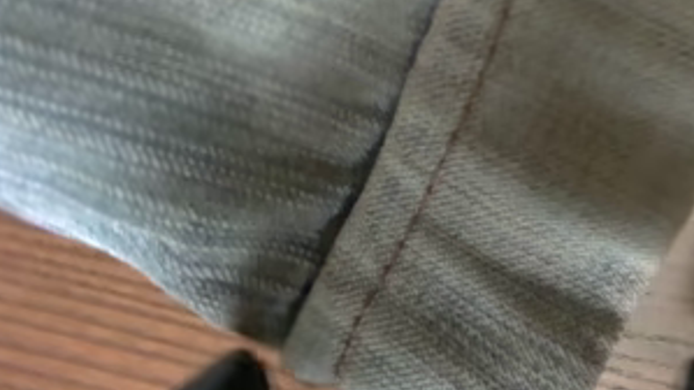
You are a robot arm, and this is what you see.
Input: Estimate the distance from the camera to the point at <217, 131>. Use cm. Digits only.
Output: 9.6
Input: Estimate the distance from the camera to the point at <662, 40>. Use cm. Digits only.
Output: 7.0
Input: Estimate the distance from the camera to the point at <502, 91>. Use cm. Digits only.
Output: 7.6
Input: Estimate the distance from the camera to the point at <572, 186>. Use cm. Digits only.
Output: 8.0
